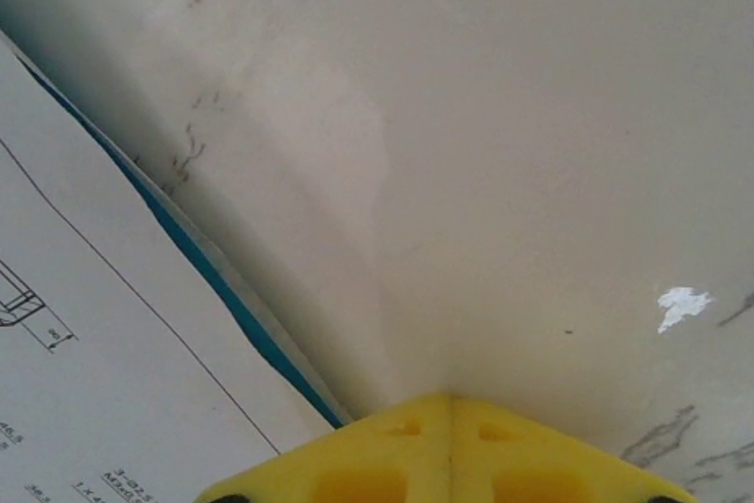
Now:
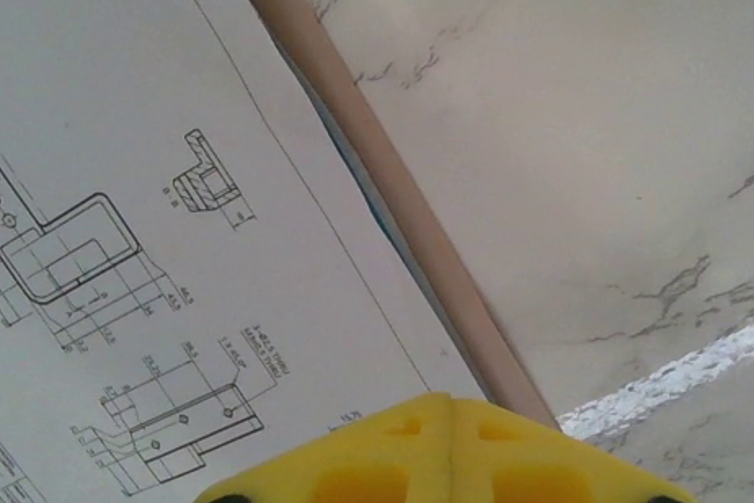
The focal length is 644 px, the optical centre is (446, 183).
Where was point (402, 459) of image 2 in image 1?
on the gripper
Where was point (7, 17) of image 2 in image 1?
out of view
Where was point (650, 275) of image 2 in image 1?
[604, 433]
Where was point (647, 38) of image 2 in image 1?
[540, 81]
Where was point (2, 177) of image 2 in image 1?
out of view
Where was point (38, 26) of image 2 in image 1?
out of view
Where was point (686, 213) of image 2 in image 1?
[649, 349]
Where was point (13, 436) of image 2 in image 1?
out of view
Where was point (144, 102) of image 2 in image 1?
out of view
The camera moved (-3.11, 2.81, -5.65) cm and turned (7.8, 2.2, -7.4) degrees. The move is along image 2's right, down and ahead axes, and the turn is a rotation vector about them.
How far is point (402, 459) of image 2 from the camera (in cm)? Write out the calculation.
Same point in image 1: it moves with the camera, so can't triangulate
Depth ≈ 7.2 cm
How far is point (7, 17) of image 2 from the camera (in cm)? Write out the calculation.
Same point in image 1: out of view, so can't triangulate
Depth ≈ 15.4 cm
